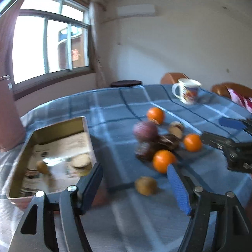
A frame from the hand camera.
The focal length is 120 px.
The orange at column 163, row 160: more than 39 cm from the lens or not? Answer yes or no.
No

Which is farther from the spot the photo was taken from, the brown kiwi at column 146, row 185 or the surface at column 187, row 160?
The surface at column 187, row 160

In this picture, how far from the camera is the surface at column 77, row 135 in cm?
28 cm

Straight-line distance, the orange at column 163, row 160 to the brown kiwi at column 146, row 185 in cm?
5 cm

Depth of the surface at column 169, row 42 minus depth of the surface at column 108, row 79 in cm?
-69 cm

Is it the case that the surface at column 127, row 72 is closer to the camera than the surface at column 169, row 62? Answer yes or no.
No

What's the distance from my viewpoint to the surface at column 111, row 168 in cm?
19 cm

